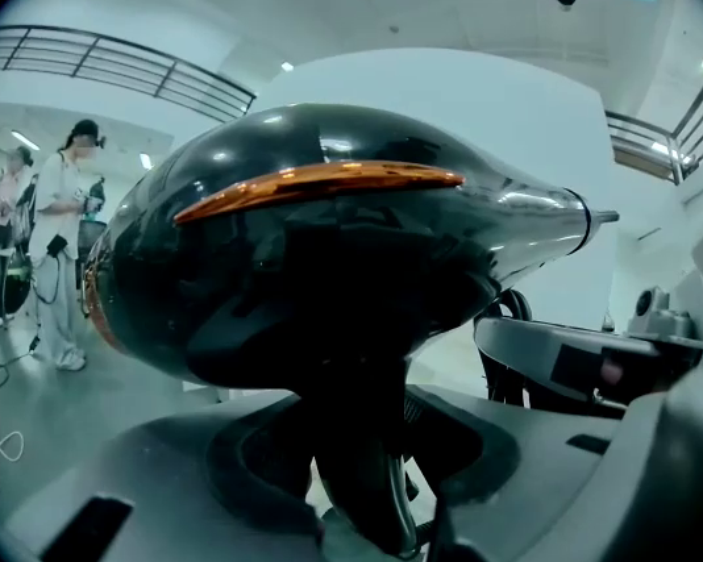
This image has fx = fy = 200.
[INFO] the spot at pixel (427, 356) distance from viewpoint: 0.596 m
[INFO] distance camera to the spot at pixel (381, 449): 0.070 m
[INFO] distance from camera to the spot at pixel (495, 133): 0.558 m
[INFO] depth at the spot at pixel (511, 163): 0.523 m
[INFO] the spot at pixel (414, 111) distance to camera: 0.775 m
